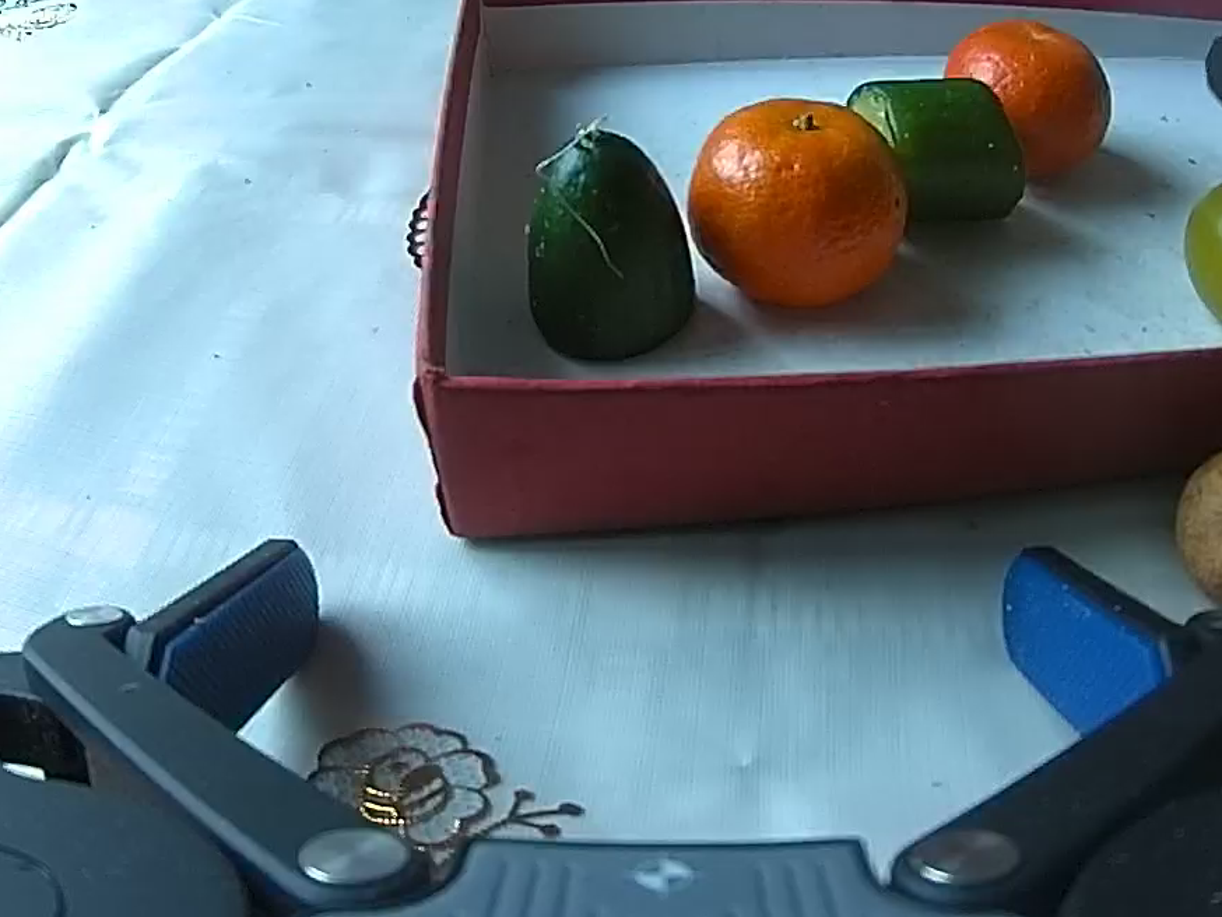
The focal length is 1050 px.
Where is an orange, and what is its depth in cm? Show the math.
Location: (796, 210)
Endpoints: (688, 189), (907, 217)
Apparent span = sqrt((907 - 688)^2 + (217 - 189)^2) = 221 px
Real span: about 4.3 cm
Distance = focal length * real span / apparent span = 1050 * 4.3 / 221 = 20.4 cm
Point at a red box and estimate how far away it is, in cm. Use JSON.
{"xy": [1028, 368], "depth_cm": 14.7}
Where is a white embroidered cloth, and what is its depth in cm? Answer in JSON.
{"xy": [3, 305], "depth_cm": 20.8}
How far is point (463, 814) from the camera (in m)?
0.122
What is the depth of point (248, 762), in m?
0.072
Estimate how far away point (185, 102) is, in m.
0.289
